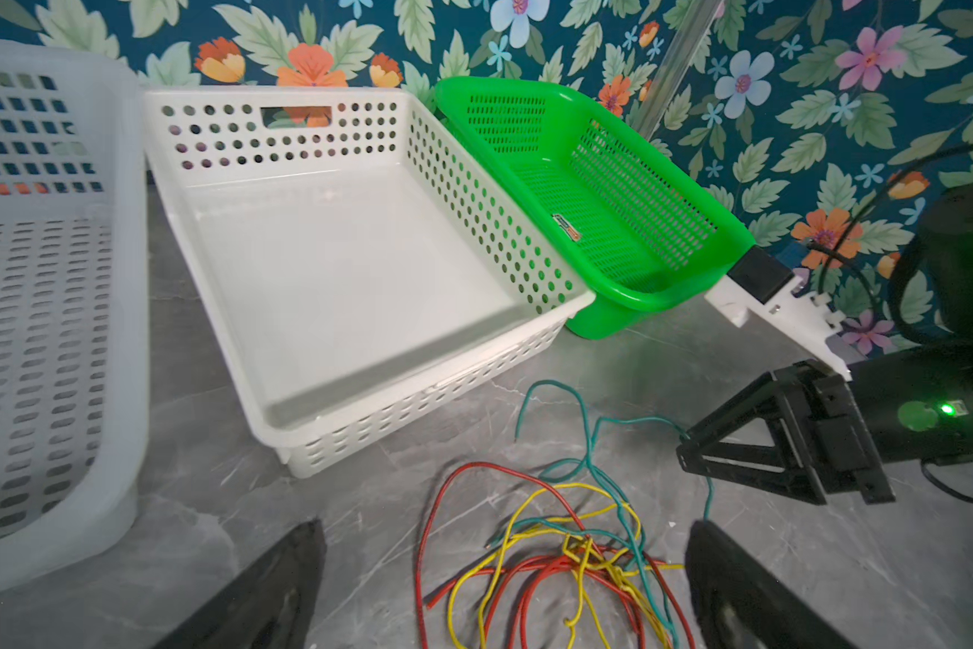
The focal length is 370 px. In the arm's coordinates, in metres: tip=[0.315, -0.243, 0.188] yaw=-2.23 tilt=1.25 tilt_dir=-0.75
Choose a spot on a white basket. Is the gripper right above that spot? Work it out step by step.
White basket: pixel (349, 234)
Spot straight below the gripper: (431, 639)
Offset right in the image ≈ -0.135 m
Offset up in the image ≈ 0.309 m
Image right, in the arm's axes = (cos(yaw), sin(yaw)) = (cos(-2.23), sin(-2.23)) = (-0.612, -0.790)
Image up, in the arm's axes = (-sin(yaw), cos(yaw)) = (0.790, -0.612)
Move = offset right · image right + offset up · image up = -0.135 · (-0.612, -0.790) + 0.309 · (0.790, -0.612) = (0.327, -0.082) m
Target = tip + move = (0.315, -0.243) + (0.327, -0.082) = (0.642, -0.325) m
Length of the move = √(0.327² + (-0.082)²) = 0.337 m
Lined up (within 0.02 m)? 0.337 ≥ 0.02, so no
